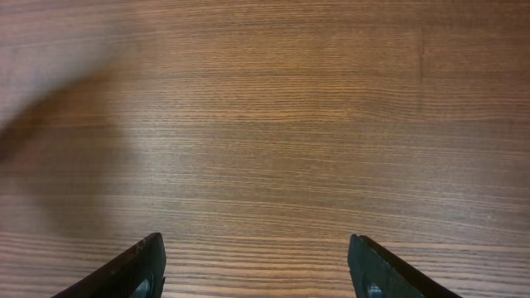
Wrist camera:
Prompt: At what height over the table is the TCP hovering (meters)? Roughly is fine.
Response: 0.18

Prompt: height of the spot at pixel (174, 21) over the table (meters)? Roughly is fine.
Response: 0.00

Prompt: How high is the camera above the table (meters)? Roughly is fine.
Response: 0.28

